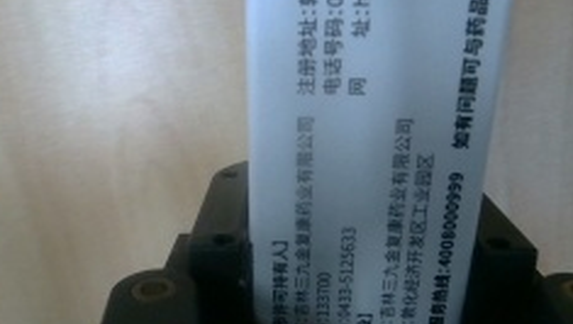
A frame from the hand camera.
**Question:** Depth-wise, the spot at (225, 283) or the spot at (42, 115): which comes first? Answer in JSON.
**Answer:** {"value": "spot at (225, 283)"}

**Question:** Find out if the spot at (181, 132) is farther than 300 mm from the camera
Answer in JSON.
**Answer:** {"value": false}

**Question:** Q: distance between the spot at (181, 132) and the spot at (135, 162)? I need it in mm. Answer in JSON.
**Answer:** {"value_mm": 19}

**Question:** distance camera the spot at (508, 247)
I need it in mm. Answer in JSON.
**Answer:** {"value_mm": 78}

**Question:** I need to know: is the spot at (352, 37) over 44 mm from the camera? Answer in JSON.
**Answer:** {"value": true}

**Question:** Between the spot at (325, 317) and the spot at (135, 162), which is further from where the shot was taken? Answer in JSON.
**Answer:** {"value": "spot at (135, 162)"}

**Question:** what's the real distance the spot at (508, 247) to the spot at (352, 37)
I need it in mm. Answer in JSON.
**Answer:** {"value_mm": 40}

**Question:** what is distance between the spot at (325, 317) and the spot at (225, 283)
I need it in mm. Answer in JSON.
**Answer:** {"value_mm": 15}

